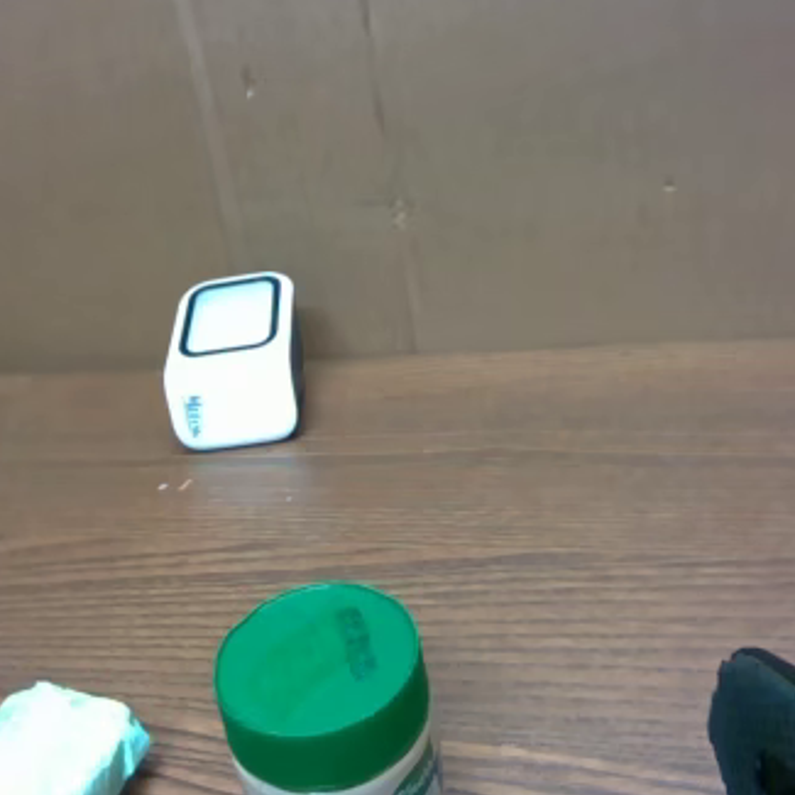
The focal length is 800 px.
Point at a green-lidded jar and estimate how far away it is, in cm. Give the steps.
Location: (321, 666)
Opposite edges: (226, 733), (429, 703)
Size in pixels = sqrt((429 - 226)^2 + (733 - 703)^2) = 205 px
Real size: about 6.1 cm
Depth = focal length * real size / size in pixels = 800 * 6.1 / 205 = 23.8 cm
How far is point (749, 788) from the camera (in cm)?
8.6
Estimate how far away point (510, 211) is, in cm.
57.9
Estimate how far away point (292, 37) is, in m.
0.570
